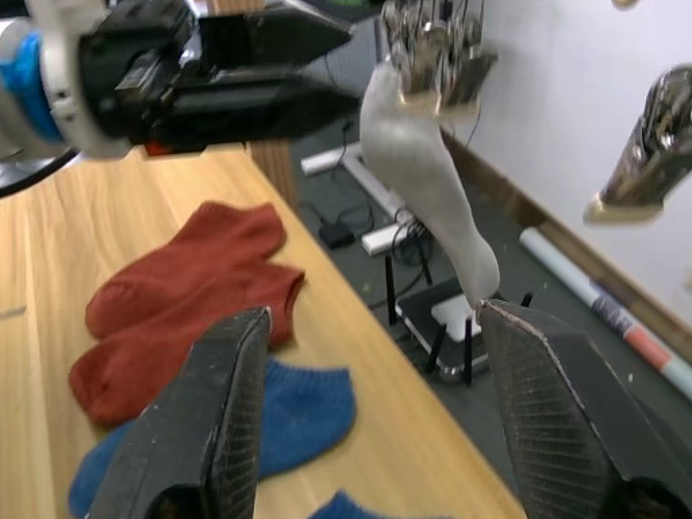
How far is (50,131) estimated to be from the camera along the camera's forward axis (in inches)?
9.14

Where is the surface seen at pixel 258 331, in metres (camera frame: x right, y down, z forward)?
(-0.015, 0.012, 0.089)

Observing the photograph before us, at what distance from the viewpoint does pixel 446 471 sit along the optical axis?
313 mm

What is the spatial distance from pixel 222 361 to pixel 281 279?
1.173 feet

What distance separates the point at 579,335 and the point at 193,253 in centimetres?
42.6

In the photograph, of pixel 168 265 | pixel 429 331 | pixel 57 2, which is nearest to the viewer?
pixel 57 2

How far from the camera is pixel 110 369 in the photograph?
0.37m

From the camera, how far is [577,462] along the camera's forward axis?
65 mm

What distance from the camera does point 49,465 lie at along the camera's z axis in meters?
0.33

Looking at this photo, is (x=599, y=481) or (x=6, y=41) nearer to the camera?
(x=599, y=481)

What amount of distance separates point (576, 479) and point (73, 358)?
1.334 ft

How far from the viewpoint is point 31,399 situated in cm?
36.8

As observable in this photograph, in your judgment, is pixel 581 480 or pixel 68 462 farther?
pixel 68 462

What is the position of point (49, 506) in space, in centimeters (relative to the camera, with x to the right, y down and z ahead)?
(-17.9, 14.9, 31.0)

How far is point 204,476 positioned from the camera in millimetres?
58

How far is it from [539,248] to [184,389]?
131.9 centimetres

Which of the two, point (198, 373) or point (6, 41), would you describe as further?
point (6, 41)

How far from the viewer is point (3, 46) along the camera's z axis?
0.711 feet

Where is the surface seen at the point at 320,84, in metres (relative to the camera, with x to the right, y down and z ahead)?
(-0.010, -0.067, 0.202)

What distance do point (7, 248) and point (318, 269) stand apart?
312 mm

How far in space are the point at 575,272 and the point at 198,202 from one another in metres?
0.95

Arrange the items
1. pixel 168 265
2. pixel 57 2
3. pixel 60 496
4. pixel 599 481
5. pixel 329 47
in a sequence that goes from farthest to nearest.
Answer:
pixel 168 265, pixel 60 496, pixel 329 47, pixel 57 2, pixel 599 481

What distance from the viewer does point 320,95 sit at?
0.657ft
